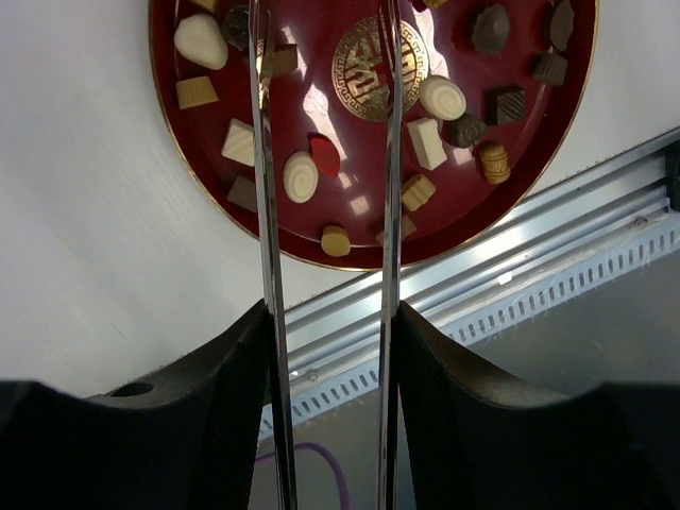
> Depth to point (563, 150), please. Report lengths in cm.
I'd estimate 35.5 cm.
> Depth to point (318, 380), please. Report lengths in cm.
I'd estimate 41.9 cm.
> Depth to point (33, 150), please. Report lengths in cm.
I'd estimate 28.5 cm.
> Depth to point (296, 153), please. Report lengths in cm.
I'd estimate 31.1 cm.
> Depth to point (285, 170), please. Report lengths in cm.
I'd estimate 31.2 cm.
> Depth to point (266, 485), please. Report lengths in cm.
I'd estimate 46.3 cm.
